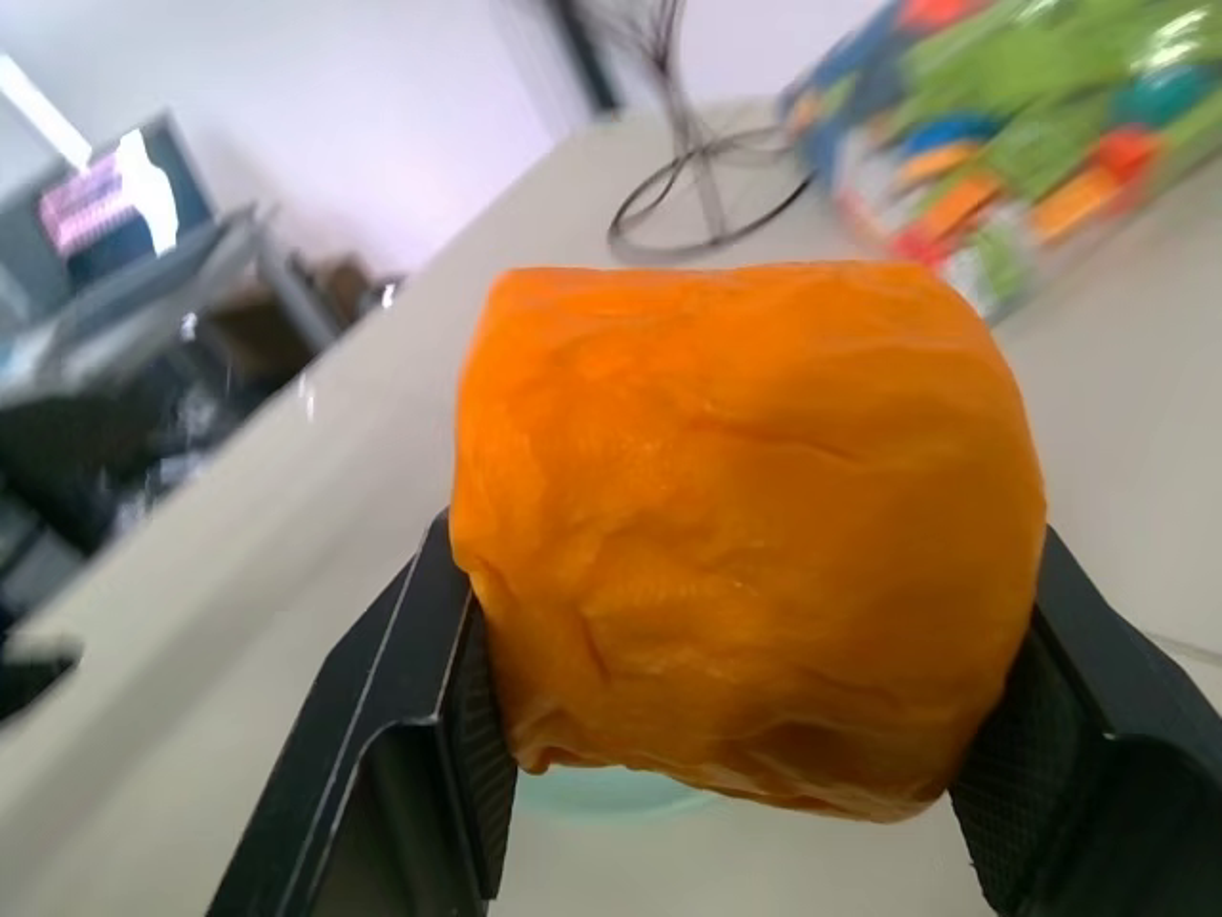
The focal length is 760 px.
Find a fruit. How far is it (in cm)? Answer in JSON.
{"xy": [749, 575], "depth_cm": 5.8}
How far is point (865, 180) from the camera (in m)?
0.378
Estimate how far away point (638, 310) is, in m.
0.068
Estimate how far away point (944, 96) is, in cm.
34.9
